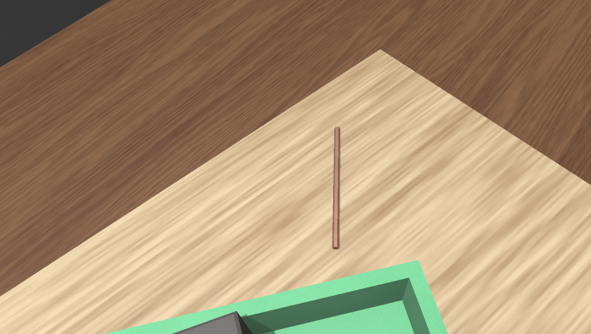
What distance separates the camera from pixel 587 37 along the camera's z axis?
0.270m

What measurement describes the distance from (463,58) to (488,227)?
0.120 metres

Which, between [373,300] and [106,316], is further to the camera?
[106,316]

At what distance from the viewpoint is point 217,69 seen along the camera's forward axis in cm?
28.8

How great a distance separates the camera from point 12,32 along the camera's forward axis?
490 mm

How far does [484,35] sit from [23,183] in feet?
0.977

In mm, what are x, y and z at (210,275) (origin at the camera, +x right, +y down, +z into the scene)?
(-40, 51, 203)

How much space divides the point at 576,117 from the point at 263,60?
7.39 inches

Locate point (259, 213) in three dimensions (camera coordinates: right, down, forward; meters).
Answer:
(-0.018, 0.024, 0.220)

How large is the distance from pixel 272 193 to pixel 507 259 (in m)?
0.115

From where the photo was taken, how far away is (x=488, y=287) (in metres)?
0.186

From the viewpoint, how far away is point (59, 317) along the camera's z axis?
19.8cm

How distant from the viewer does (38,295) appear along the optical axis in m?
0.206

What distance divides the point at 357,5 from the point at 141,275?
0.234m

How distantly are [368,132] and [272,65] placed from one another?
0.085 meters

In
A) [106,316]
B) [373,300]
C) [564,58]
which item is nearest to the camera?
[373,300]

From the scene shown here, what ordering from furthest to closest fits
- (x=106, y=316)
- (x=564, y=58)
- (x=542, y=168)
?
(x=564, y=58)
(x=542, y=168)
(x=106, y=316)

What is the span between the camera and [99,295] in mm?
203

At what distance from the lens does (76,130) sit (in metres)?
0.268

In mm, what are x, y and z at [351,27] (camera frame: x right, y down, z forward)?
(39, -97, 299)

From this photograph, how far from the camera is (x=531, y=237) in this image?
0.197 m

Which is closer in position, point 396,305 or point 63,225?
point 396,305
